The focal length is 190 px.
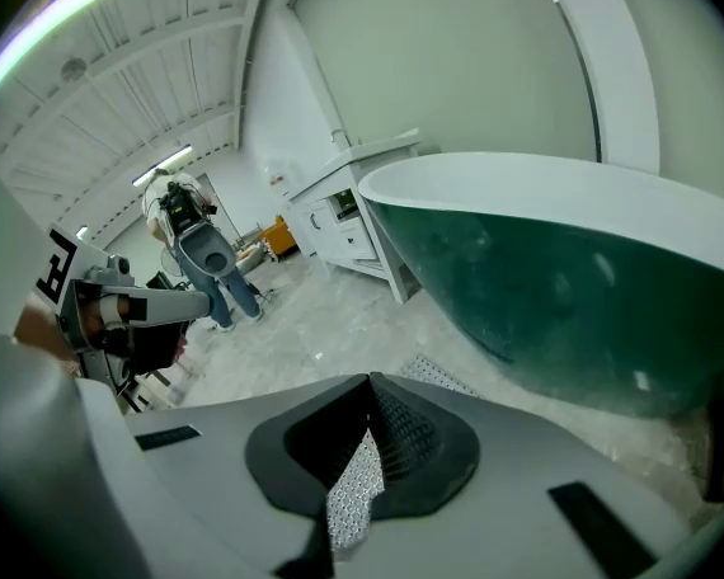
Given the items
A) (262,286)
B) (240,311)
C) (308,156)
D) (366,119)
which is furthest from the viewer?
(262,286)

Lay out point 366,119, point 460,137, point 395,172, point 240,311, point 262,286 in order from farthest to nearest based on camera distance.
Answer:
1. point 262,286
2. point 240,311
3. point 366,119
4. point 460,137
5. point 395,172

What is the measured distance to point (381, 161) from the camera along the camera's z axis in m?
0.760

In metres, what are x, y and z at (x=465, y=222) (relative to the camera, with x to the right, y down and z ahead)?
(0.142, -0.091, 0.234)

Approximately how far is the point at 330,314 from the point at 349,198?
743mm

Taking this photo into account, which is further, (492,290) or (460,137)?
(460,137)

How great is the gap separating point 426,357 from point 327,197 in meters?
0.942

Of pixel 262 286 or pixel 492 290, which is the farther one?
pixel 262 286

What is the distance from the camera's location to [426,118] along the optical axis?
0.820 m

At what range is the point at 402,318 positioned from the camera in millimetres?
967

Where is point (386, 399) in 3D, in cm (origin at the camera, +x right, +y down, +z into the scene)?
(1.2, 5.7, 9.2)

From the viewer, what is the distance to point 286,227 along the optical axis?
291.0 centimetres

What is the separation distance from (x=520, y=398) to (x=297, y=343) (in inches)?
44.05

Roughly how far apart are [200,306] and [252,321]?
1.754 meters

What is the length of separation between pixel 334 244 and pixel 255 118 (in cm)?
274.1

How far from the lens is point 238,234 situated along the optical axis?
437.8 centimetres

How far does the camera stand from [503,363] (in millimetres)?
473

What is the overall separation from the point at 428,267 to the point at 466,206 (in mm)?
156

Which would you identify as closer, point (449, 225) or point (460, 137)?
point (449, 225)

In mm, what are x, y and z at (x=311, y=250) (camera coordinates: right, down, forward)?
(-712, -544, 2630)

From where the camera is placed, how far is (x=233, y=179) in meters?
3.896

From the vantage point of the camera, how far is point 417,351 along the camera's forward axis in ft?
2.532

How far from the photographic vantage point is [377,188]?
19.33 inches
